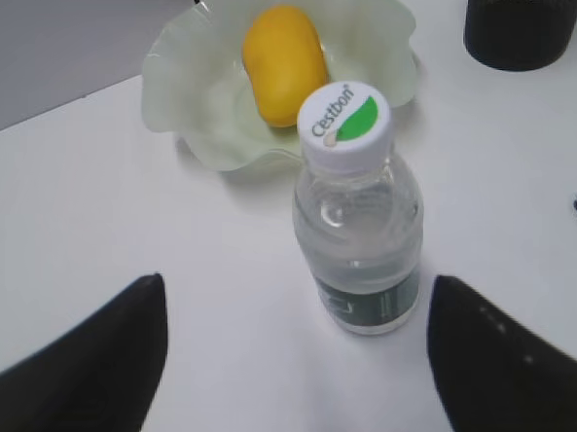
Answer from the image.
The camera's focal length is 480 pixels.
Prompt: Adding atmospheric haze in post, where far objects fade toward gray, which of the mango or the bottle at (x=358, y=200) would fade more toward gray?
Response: The mango.

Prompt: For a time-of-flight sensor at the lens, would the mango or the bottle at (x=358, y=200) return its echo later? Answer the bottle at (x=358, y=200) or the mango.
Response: The mango.

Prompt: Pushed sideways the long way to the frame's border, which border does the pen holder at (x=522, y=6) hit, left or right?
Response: Left.

